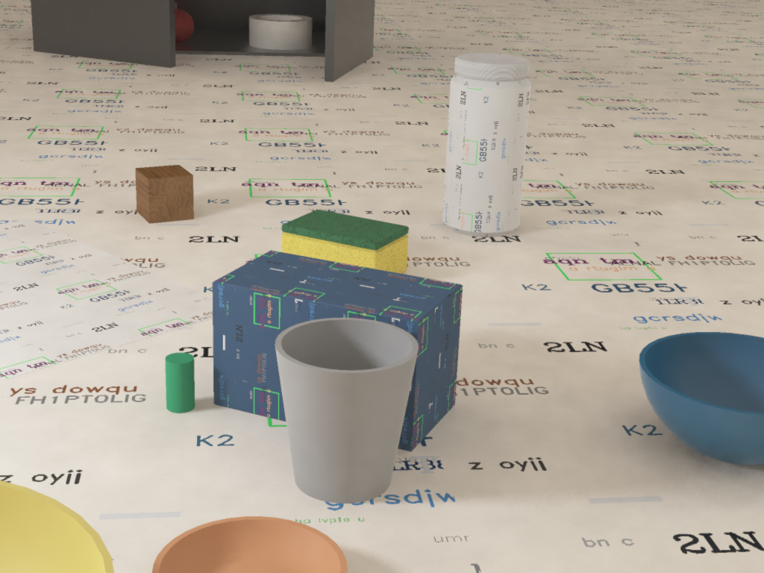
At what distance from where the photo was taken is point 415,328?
619mm

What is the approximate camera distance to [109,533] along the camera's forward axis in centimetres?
55.4

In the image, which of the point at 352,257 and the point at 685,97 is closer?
the point at 352,257

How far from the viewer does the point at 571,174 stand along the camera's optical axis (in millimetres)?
1263

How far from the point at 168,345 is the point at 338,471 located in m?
0.233

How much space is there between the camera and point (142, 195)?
1043mm

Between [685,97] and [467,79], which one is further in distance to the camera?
[685,97]

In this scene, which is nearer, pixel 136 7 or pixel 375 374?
pixel 375 374

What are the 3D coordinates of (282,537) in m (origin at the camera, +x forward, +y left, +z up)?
(0.537, 0.046, -0.116)

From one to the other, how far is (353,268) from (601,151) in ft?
2.478

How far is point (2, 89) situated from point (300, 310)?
3.612 ft

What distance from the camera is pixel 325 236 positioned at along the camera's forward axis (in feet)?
2.934

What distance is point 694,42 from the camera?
2368 millimetres

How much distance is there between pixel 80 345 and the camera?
0.766 meters

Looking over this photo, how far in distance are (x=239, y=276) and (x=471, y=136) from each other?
38.4cm

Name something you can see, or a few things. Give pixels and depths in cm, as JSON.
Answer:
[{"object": "cube", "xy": [164, 193], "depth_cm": 103.0}, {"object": "cup", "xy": [345, 404], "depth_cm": 56.1}]

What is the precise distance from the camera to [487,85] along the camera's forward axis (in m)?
0.984

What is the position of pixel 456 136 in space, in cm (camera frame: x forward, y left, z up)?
(101.2, -6.5, 13.1)
